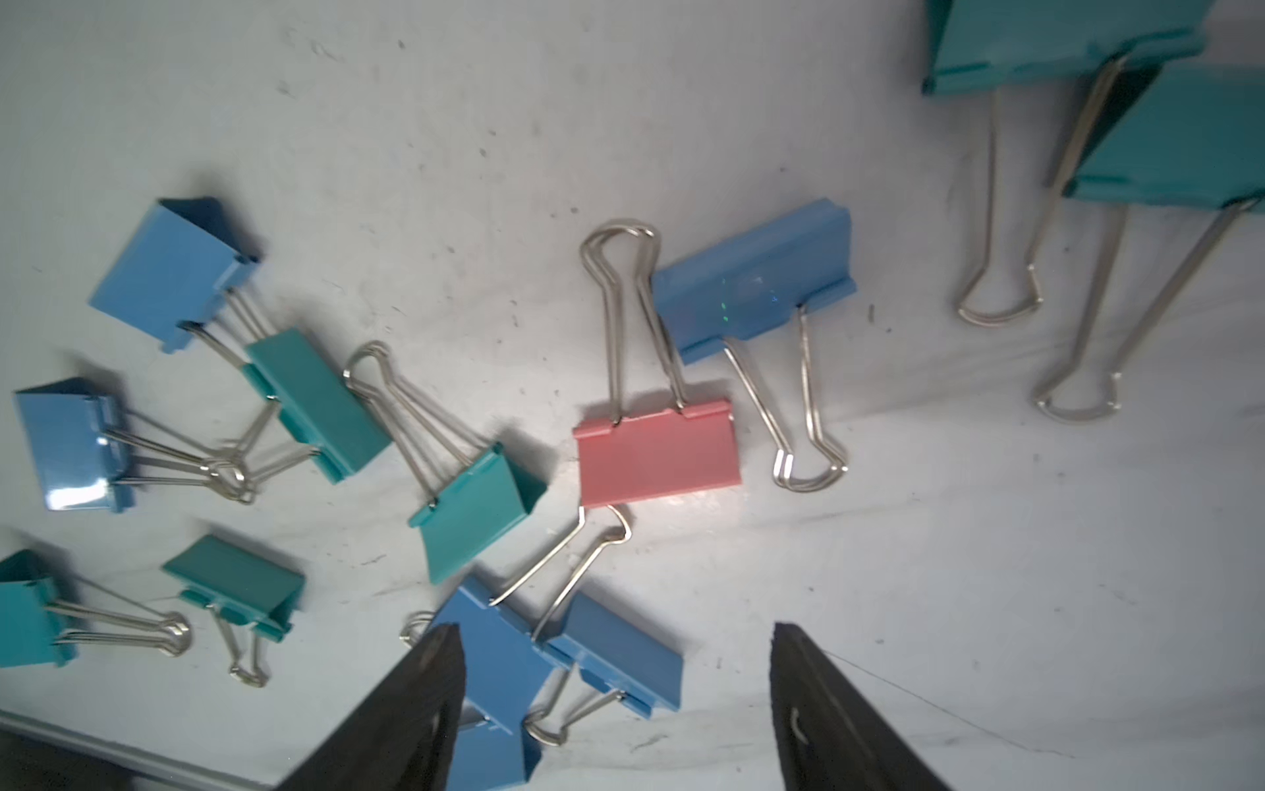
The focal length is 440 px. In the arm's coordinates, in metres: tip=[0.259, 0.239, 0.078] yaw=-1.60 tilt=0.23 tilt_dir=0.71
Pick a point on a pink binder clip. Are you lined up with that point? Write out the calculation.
Pink binder clip: at (661, 454)
Going straight down, the gripper lands at: (647, 496)
Error right in the picture ≈ 0.004 m
Error up in the picture ≈ 0.019 m
Picture right, in the arm's axes = (cos(yaw), sin(yaw)) = (cos(-1.60), sin(-1.60)) = (-0.029, -1.000)
Picture up, in the arm's axes = (-sin(yaw), cos(yaw)) = (1.000, -0.029)
Move = error right × picture right + error up × picture up = 0.004 × (-0.029, -1.000) + 0.019 × (1.000, -0.029) = (0.019, -0.005) m
Target = tip + move = (0.259, 0.239) + (0.019, -0.005) = (0.278, 0.234) m
Length of the move = √(0.019² + (-0.005)²) = 0.01965 m
Lined up (within 0.02 m)? 0.01965 < 0.02, so yes
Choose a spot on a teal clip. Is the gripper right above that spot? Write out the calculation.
Teal clip: at (472, 512)
Going straight down, the gripper lands at: (647, 496)
Error right in the picture ≈ -0.061 m
Error up in the picture ≈ -0.006 m
Picture right, in the arm's axes = (cos(yaw), sin(yaw)) = (cos(-1.60), sin(-1.60)) = (-0.029, -1.000)
Picture up, in the arm's axes = (-sin(yaw), cos(yaw)) = (1.000, -0.029)
Move = error right × picture right + error up × picture up = -0.061 × (-0.029, -1.000) + (-0.006) × (1.000, -0.029) = (-0.004, 0.061) m
Target = tip + move = (0.259, 0.239) + (-0.004, 0.061) = (0.255, 0.300) m
Length of the move = √((-0.004)² + 0.061²) = 0.061 m
Lined up (within 0.02 m)? 0.061 ≥ 0.02, so no
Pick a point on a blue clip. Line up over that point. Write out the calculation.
Blue clip: at (182, 262)
Going straight down, the gripper lands at: (647, 496)
Error right in the picture ≈ -0.151 m
Error up in the picture ≈ 0.073 m
Picture right, in the arm's axes = (cos(yaw), sin(yaw)) = (cos(-1.60), sin(-1.60)) = (-0.029, -1.000)
Picture up, in the arm's axes = (-sin(yaw), cos(yaw)) = (1.000, -0.029)
Move = error right × picture right + error up × picture up = -0.151 × (-0.029, -1.000) + 0.073 × (1.000, -0.029) = (0.077, 0.149) m
Target = tip + move = (0.259, 0.239) + (0.077, 0.149) = (0.336, 0.388) m
Length of the move = √(0.077² + 0.149²) = 0.168 m
Already lined up (within 0.02 m)? 0.168 ≥ 0.02, so no
